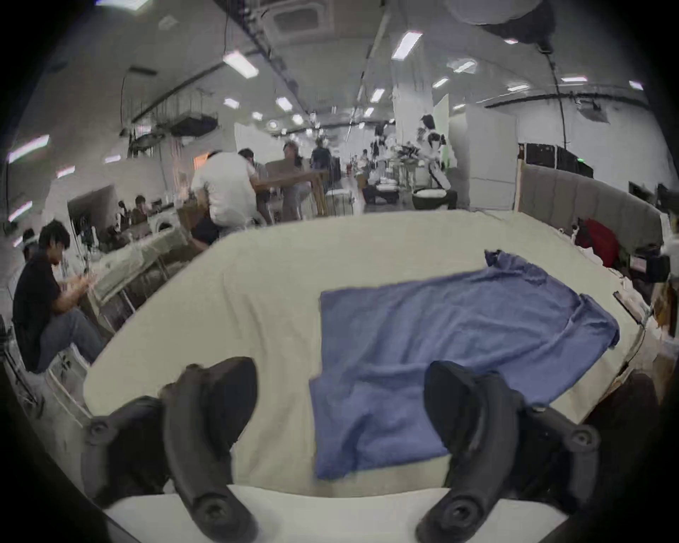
Q1. Find the real distance, not the image one, between the point at (415,265) and the point at (466,165).
A1. 3.17 meters

Q2. Say the depth of the point at (444,154).
A2. 2.82 meters

Q3. Estimate the camera's range to the point at (466,165).
A3. 2.52 meters

Q4. How far apart are the point at (443,321) and the point at (367,231) in real space, point to point?
A4. 0.57 meters

Q5. For this image, determine the depth of the point at (443,321).
A5. 0.33 meters

Q6. Which sits in front relative to the camera, the point at (367,231) or the point at (277,108)?
A6. the point at (367,231)

Q7. The point at (277,108) from the point at (325,198), distance?
A7. 6.45 meters

